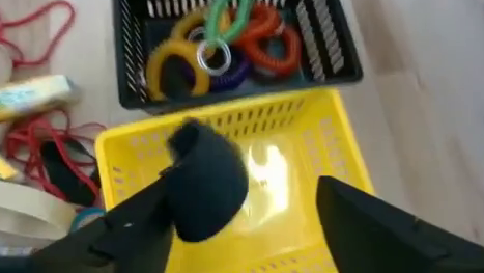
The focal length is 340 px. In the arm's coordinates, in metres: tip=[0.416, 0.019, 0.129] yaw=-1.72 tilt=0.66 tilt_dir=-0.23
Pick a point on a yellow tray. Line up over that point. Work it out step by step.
Yellow tray: pixel (262, 261)
Where the gripper would land: (248, 188)
Offset right in the image ≈ 0.030 m
Offset up in the image ≈ -0.032 m
Image right, in the arm's axes = (cos(yaw), sin(yaw)) = (cos(-1.72), sin(-1.72)) = (-0.149, -0.989)
Image up, in the arm's axes = (-sin(yaw), cos(yaw)) = (0.989, -0.149)
Move = offset right × image right + offset up × image up = 0.030 × (-0.149, -0.989) + (-0.032) × (0.989, -0.149) = (-0.036, -0.025) m
Goal = tip + move = (0.416, 0.019) + (-0.036, -0.025) = (0.380, -0.006) m
Distance to move = √((-0.036)² + (-0.025)²) = 0.044 m
Lined up to begin with (within 0.02 m)? 0.044 ≥ 0.02, so no
